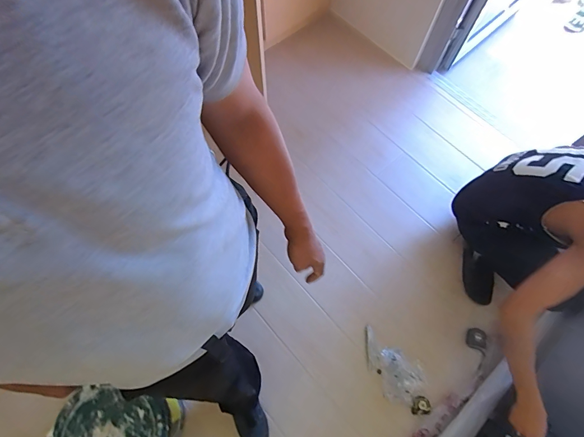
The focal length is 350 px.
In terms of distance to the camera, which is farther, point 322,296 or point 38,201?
point 322,296

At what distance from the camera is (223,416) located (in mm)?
1266

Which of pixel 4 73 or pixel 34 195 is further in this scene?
pixel 34 195

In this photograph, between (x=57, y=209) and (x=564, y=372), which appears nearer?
(x=57, y=209)

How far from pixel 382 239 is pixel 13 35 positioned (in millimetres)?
1454

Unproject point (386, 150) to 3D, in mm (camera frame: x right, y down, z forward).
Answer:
(443, -319, 1659)

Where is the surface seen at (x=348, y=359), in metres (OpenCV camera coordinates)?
(0.212, 0.525, 1.317)

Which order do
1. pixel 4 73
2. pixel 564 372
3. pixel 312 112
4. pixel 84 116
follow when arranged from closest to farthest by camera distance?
pixel 4 73 → pixel 84 116 → pixel 564 372 → pixel 312 112

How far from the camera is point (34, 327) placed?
23.0 centimetres

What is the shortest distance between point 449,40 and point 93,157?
191.8 cm

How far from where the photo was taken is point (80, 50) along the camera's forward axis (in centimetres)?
16.2

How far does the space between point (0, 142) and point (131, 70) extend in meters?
0.07

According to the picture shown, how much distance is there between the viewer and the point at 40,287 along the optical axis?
21.2 centimetres

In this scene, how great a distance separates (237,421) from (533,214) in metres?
1.16

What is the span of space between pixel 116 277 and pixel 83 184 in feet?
0.28

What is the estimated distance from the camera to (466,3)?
6.190ft

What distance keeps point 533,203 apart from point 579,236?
0.15 metres

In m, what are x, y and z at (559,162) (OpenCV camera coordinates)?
(0.783, -0.164, 1.047)

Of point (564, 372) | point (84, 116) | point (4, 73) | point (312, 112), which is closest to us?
point (4, 73)

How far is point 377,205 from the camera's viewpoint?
154.5cm

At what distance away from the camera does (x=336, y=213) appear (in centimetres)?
150.8

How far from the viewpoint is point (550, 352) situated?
1.22 meters

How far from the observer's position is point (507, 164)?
1170 mm
